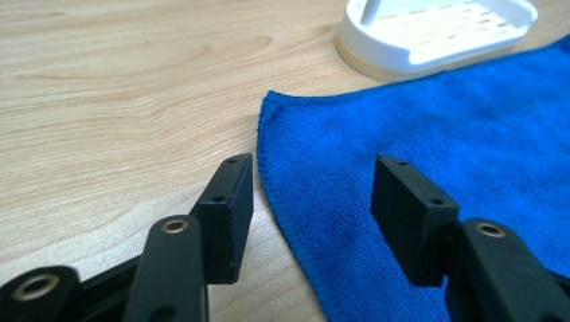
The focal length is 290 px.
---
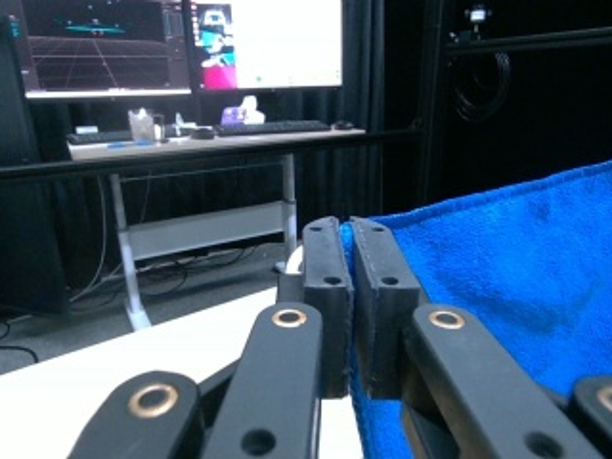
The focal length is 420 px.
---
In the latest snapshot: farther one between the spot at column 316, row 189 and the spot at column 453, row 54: The spot at column 316, row 189
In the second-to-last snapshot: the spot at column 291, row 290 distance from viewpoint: 10.8 cm
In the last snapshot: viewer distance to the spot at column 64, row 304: 146.2 cm
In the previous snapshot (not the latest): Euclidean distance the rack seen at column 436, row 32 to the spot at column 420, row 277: 19.8 cm
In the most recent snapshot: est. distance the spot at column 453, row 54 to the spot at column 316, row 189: 125.6 cm
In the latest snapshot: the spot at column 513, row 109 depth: 138.8 cm
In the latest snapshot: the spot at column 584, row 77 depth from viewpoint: 117.5 cm
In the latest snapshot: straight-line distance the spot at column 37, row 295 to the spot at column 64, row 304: 11.2 cm
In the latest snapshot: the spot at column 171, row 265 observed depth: 214.9 cm
